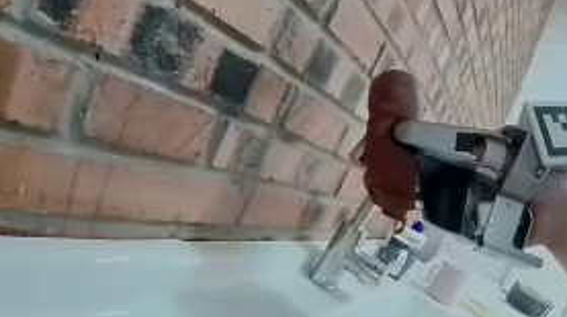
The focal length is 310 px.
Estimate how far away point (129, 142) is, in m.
0.216
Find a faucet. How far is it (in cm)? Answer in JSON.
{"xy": [340, 256], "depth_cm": 45.1}
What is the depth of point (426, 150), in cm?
27.9
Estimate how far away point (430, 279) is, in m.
0.719
